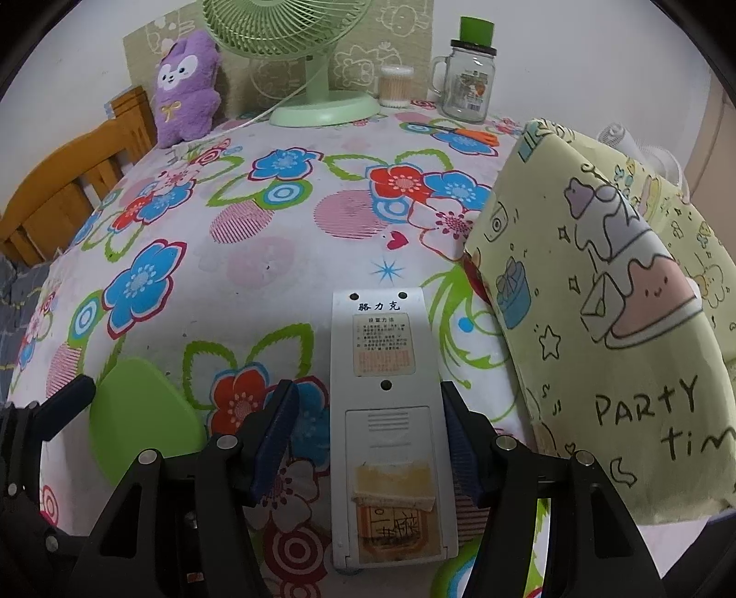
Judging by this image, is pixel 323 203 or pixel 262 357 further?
pixel 323 203

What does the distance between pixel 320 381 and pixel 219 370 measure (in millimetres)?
54

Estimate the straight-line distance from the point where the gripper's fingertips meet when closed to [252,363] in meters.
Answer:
0.059

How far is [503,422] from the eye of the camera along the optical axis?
11.5 centimetres

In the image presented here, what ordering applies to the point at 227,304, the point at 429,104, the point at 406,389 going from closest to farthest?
1. the point at 406,389
2. the point at 227,304
3. the point at 429,104

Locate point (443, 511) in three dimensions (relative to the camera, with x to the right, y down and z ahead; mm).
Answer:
(27, 68, 79)

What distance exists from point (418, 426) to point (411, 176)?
0.214 metres

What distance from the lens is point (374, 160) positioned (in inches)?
9.84

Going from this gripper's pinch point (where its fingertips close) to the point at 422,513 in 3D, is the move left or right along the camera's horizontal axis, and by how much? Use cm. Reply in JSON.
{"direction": "right", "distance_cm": 1.8}

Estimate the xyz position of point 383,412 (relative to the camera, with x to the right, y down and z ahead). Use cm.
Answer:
(0.6, 3.6, 10.1)

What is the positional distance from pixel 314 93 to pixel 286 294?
14.26 inches

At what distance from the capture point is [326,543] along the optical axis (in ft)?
0.286

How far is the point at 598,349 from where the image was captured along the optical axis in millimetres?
67

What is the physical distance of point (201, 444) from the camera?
0.338 ft

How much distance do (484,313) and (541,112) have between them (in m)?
0.638

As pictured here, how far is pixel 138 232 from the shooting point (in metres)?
0.202

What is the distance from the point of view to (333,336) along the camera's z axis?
0.396 feet

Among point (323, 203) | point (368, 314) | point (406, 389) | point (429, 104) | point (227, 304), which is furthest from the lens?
point (429, 104)

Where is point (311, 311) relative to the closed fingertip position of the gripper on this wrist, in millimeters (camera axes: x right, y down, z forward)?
(-30, -39, 21)

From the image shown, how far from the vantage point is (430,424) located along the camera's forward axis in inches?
3.82

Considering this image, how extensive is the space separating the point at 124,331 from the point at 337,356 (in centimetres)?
15.5

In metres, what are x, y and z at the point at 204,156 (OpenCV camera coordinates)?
(-0.213, -0.210, 0.287)

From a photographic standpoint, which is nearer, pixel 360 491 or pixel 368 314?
pixel 360 491

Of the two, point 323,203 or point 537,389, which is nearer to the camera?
point 537,389

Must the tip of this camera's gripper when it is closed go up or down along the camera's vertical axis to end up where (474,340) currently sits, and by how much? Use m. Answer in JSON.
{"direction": "up", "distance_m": 0.023}

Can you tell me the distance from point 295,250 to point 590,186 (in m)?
0.164

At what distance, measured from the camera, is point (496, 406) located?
4.71 inches
